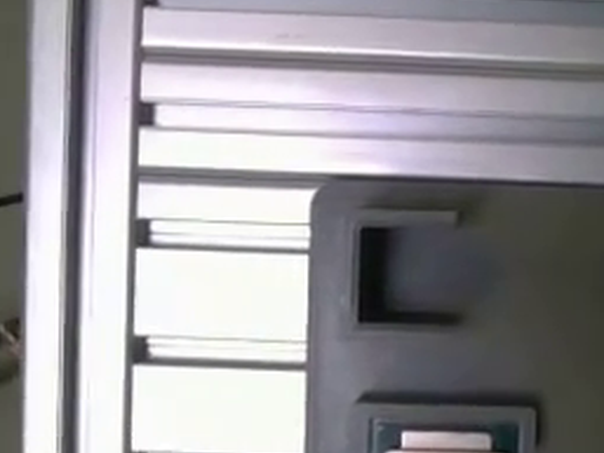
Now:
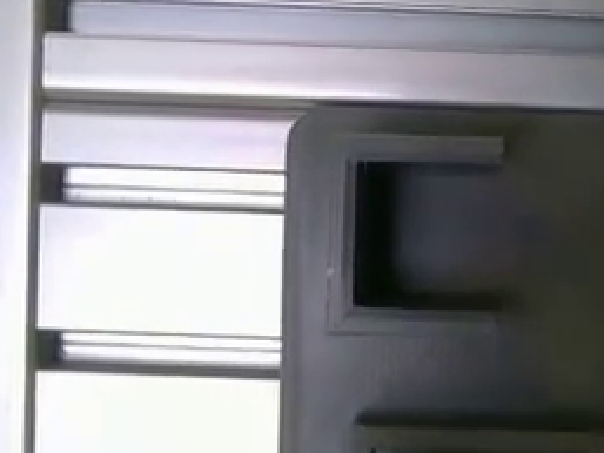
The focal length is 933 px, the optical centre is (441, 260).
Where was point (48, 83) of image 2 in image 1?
[141, 162]
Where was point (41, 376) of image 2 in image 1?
[135, 369]
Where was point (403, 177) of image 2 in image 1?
[392, 233]
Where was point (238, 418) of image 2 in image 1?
[276, 397]
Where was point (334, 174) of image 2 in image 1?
[346, 236]
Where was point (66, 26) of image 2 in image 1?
[154, 122]
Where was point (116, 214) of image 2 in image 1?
[189, 254]
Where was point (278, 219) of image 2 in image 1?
[304, 258]
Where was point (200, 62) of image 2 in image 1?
[249, 148]
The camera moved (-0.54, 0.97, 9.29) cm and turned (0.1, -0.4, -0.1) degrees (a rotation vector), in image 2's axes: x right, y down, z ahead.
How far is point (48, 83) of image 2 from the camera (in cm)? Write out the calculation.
In image 1: (141, 162)
Lens distortion: small
With the camera's turn undone = (141, 162) rotated by (-0.1, 0.4, 0.1) degrees = (148, 163)
Disparity in x = 148 − 48 = 100 px
Pixels from centre = 148 − 441 = -293 px
Depth = (focal length × move right − pixels from centre × move ahead) / disparity = (933 × (-0.54) − (-293) × 9.29) / 100 = (-503.82 − (-2721.97)) / 100 = 2218.15 / 100 = 22.2 cm
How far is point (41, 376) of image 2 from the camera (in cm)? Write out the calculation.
In image 1: (135, 369)
Lens distortion: small
With the camera's turn undone = (135, 369) rotated by (-0.1, 0.4, 0.1) degrees = (142, 370)
Disparity in x = 142 − 41 = 101 px
Pixels from centre = 142 − 441 = -299 px
Depth = (focal length × move right − pixels from centre × move ahead) / disparity = (933 × (-0.54) − (-299) × 9.29) / 101 = (-503.82 − (-2777.71)) / 101 = 2273.89 / 101 = 22.5 cm
